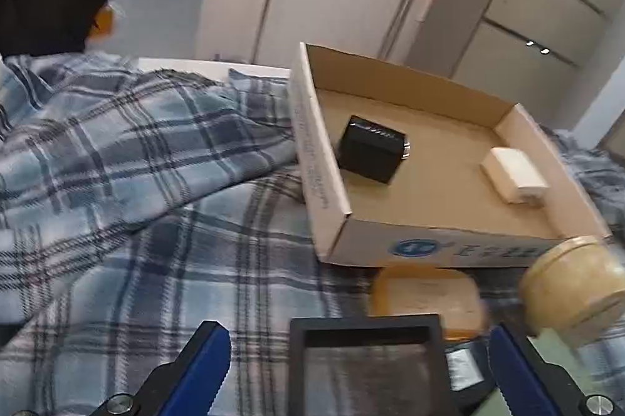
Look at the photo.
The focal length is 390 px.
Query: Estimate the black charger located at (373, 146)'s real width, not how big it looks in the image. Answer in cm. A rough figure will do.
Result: ~4 cm
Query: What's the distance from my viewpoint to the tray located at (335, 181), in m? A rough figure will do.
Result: ~0.18 m
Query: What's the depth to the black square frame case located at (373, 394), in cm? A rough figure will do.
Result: ~17 cm
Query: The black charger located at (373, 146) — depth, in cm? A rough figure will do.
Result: ~25 cm
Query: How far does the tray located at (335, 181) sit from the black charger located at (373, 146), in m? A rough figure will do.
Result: ~0.07 m
